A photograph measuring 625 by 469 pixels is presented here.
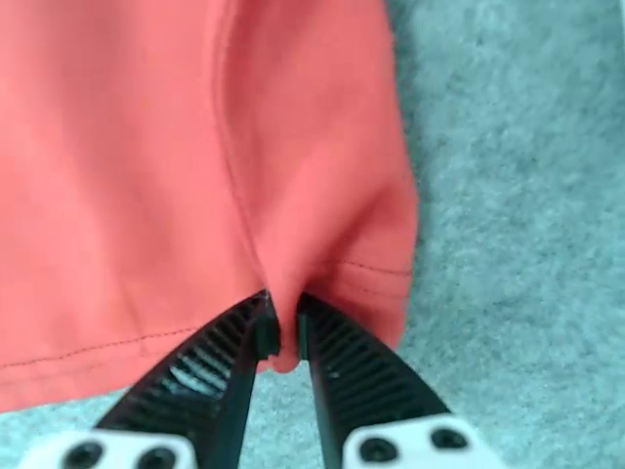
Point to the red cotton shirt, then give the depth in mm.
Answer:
(195, 175), 118 mm

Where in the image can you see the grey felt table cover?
[527, 195]

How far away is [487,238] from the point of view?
0.413ft

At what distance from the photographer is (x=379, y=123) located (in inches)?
4.24

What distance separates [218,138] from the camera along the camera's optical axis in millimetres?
112

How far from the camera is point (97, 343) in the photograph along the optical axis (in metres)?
0.139

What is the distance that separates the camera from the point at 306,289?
129 millimetres

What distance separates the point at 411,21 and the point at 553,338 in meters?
0.105

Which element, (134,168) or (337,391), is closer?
(337,391)

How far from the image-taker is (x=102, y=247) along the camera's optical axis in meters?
0.125

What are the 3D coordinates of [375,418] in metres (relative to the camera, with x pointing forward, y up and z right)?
(0.082, -0.034, 0.013)

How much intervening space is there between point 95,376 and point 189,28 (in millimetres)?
109

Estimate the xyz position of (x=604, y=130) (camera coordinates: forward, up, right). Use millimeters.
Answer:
(113, 25, 77)

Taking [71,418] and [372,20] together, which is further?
[71,418]

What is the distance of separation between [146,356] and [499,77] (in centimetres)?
12.7

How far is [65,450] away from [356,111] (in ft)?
0.294

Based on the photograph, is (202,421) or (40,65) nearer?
(202,421)

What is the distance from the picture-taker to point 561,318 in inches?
5.40

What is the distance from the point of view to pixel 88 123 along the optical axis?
11.1cm
